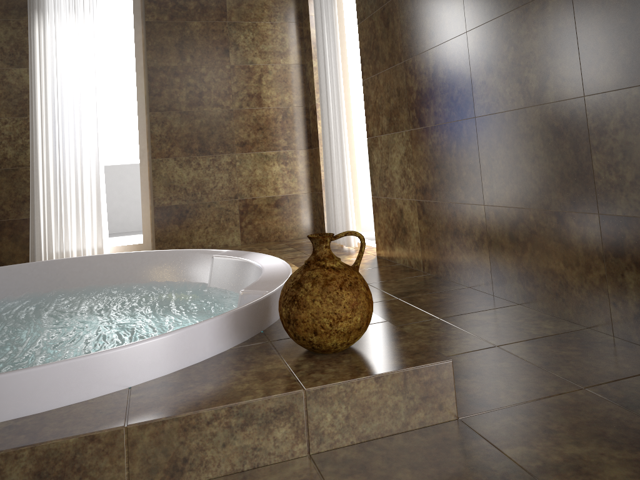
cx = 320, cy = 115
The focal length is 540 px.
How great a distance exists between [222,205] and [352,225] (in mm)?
1177

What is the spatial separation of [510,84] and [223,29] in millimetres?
2859

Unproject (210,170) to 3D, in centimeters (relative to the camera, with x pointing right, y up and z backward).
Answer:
(-85, -43, -421)

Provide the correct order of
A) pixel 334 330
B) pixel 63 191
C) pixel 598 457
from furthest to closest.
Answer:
pixel 63 191
pixel 334 330
pixel 598 457

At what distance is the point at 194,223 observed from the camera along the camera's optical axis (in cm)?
412

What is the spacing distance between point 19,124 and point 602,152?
12.2 ft

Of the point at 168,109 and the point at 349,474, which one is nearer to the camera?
the point at 349,474

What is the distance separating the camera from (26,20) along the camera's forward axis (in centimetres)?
394

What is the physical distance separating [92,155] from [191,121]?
0.75m

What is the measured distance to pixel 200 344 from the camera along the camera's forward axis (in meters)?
1.28

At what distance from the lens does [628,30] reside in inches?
58.7

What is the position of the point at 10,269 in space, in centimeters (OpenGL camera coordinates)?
(-144, -72, -252)

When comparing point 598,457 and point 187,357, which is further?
point 187,357

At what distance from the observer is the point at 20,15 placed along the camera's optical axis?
3.93 m

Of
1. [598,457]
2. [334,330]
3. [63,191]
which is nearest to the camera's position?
[598,457]

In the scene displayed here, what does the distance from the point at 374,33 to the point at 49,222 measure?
261 cm

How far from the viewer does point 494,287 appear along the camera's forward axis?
2.14 meters

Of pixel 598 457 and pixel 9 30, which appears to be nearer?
pixel 598 457

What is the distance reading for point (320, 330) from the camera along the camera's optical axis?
1203mm

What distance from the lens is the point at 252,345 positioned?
136 cm

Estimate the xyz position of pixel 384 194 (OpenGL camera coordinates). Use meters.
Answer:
(0.37, -0.45, -3.12)

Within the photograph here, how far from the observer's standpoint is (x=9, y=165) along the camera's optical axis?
3.80 m

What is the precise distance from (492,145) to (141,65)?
3.02m
